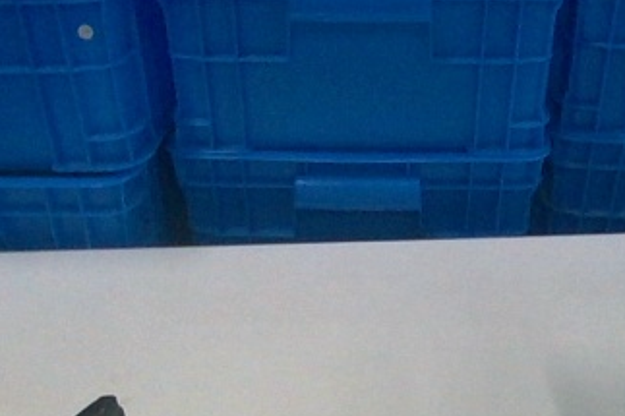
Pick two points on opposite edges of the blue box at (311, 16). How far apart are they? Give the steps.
Real span ≈ 28.7 cm
Opposite edges: (167, 16), (554, 16)
Span in pixels = 554 - 167 = 387 px
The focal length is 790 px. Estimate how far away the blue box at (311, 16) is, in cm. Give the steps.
Distance from the camera = focal length * real span / span in pixels = 790 * 28.7 / 387 = 58.6 cm
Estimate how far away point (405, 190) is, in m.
0.636
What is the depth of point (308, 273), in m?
0.576
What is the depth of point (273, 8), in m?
0.571
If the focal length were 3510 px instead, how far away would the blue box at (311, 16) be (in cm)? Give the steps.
Distance from the camera = focal length * real span / span in pixels = 3510 * 28.7 / 387 = 260.3 cm
